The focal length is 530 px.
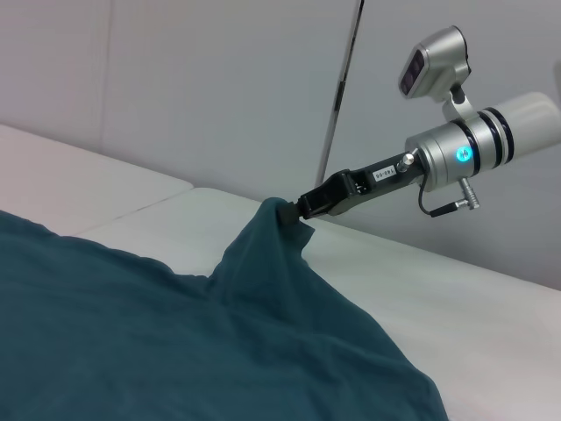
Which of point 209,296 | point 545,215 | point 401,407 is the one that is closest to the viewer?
point 401,407

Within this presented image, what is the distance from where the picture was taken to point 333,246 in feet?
2.307

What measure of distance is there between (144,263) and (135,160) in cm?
41.0

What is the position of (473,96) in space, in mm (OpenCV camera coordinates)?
(258, -153, 700)

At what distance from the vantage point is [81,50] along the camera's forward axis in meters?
0.866

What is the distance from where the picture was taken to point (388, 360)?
414 millimetres

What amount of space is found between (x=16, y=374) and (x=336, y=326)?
9.94 inches

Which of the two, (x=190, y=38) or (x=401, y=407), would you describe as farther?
(x=190, y=38)

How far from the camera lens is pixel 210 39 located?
792mm

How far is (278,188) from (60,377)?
1.678 feet

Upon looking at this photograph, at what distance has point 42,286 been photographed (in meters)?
0.456

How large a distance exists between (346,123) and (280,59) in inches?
5.21

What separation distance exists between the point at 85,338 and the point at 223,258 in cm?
18.4

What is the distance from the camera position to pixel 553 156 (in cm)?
69.4

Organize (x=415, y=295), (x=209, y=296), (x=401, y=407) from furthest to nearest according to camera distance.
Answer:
1. (x=415, y=295)
2. (x=209, y=296)
3. (x=401, y=407)

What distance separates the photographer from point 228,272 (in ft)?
1.708

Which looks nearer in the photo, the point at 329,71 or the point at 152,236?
the point at 152,236

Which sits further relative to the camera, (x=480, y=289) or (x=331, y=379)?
(x=480, y=289)

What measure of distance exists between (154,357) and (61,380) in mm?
65

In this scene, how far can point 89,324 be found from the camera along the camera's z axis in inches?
16.16

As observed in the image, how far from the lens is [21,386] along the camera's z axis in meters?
0.337

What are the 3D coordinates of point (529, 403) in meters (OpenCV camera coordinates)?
(0.207, 0.154, 0.437)

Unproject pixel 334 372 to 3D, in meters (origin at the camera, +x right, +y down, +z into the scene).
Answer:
(0.045, 0.120, 0.406)
